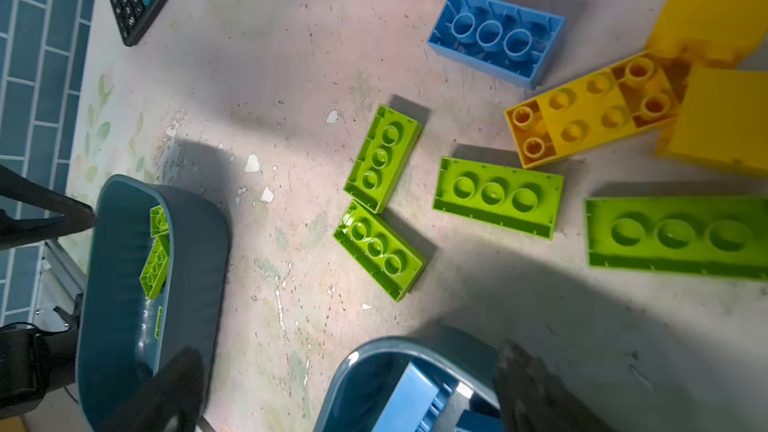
Prompt: Which side of the green brick near (393, 131) needs a block so the lime green lego near (711, 236) can't slide sideways into it, left or right, from the camera's view?
Response: Right

Prompt: During a left-to-right gripper sweep in the camera's view, is the lime green lego near (711, 236) reached after or before the gripper's present spot?
Response: After

Prompt: If a horizontal line swept down the image from its top edge, which would it touch first, the green brick near (393, 131) or the lime green lego near (711, 236)?
Response: The green brick

